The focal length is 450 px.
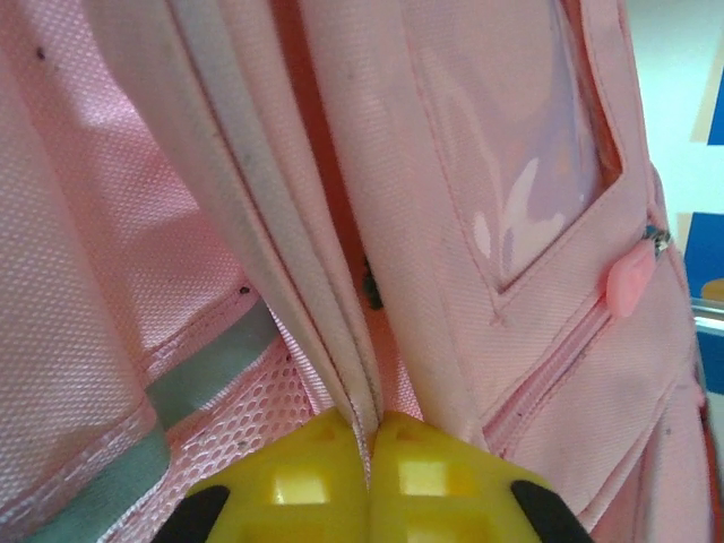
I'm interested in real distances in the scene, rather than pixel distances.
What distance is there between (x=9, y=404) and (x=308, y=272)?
0.179 feet

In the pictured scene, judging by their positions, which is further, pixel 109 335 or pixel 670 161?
pixel 670 161

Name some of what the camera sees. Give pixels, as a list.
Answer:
- bag (487,170)

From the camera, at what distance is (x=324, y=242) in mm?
79

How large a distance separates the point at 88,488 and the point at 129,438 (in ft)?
0.04

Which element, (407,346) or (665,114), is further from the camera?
(665,114)

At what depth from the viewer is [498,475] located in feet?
0.21

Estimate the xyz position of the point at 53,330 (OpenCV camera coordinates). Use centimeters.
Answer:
(-5.5, 1.1, 7.8)

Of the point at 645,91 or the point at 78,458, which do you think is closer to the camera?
the point at 78,458

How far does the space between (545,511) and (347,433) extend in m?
0.04

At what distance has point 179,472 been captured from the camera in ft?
0.33

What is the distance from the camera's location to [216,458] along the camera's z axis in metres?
0.10

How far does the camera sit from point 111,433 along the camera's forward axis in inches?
3.41

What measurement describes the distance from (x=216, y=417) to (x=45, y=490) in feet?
0.12

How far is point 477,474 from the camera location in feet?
0.22

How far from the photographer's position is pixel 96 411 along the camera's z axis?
8.4 cm

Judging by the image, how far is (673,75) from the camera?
1.323 ft

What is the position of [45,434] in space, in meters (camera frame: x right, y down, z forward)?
(-0.056, 0.029, 0.078)
